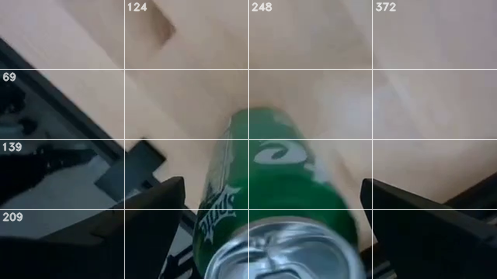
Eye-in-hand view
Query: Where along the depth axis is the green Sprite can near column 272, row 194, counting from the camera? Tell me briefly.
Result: It's roughly 8 cm from the lens.
